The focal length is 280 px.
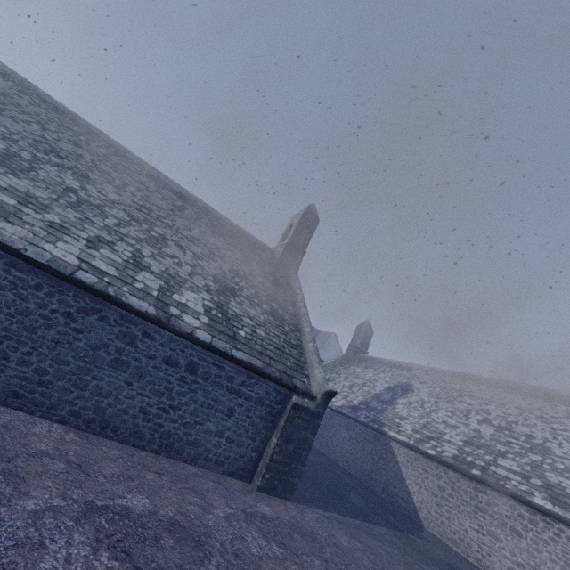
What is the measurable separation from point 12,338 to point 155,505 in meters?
4.50

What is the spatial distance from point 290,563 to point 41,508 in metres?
4.23

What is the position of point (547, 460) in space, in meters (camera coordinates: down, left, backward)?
(7.29, -10.87, -11.81)

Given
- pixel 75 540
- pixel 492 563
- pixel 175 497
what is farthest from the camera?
pixel 492 563

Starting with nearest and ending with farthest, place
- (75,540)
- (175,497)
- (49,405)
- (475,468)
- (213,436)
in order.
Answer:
(75,540) < (175,497) < (49,405) < (213,436) < (475,468)

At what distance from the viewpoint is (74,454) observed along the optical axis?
17.5ft

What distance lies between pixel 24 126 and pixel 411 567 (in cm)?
1753

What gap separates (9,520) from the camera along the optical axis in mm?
3400

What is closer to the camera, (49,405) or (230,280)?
(49,405)

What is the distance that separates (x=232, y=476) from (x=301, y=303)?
7.16 meters

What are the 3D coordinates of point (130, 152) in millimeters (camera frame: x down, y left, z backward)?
(-6127, 7159, -13203)

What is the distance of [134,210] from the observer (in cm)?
986

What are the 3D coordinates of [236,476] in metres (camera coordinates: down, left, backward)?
(5.29, 1.34, -7.85)

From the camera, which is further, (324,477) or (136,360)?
(324,477)

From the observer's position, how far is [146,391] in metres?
7.03

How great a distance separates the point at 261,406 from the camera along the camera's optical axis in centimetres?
836

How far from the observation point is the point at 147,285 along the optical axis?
773 centimetres

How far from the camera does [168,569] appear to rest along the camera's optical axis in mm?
3807

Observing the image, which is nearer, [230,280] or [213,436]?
[213,436]

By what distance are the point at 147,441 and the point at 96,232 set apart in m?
5.69

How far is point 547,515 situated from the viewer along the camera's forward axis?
32.2ft

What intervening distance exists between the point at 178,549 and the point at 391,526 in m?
9.48

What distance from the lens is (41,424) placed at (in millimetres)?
5836
